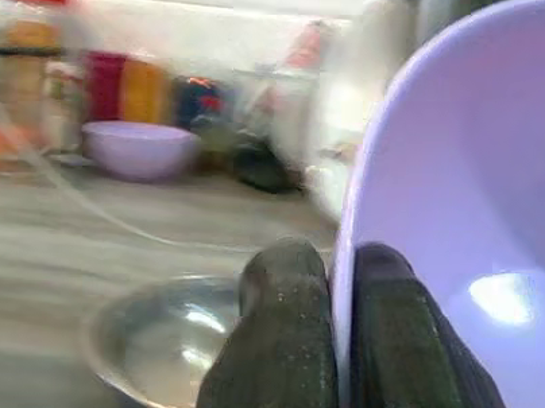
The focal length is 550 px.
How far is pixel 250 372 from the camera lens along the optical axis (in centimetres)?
6.1

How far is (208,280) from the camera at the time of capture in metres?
0.365

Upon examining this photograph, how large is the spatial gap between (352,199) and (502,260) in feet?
0.228

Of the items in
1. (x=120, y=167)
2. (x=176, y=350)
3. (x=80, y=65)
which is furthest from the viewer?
(x=80, y=65)

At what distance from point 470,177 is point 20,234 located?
1.565ft

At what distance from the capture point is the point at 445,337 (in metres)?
0.066

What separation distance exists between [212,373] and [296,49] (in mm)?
836

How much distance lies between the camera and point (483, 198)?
0.425ft

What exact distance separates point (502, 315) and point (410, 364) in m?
0.082

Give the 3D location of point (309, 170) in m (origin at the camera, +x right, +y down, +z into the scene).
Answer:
(0.041, -0.037, 0.617)

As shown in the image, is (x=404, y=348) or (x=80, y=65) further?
(x=80, y=65)

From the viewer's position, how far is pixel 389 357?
0.207 feet

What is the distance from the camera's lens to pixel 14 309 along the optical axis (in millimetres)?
368

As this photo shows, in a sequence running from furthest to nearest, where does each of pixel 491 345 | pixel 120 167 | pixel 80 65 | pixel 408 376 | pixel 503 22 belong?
pixel 80 65, pixel 120 167, pixel 491 345, pixel 503 22, pixel 408 376

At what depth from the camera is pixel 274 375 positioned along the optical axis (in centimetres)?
6.0

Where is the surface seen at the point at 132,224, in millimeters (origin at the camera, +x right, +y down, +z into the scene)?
(-146, 21, 578)

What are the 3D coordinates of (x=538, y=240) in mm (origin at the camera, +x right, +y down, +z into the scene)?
(67, 9, 136)

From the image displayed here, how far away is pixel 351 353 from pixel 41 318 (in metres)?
0.335

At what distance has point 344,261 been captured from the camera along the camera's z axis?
79 mm

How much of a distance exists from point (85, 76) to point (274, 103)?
302 millimetres

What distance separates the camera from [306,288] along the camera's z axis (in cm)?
7.3

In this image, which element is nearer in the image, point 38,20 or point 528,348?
point 528,348
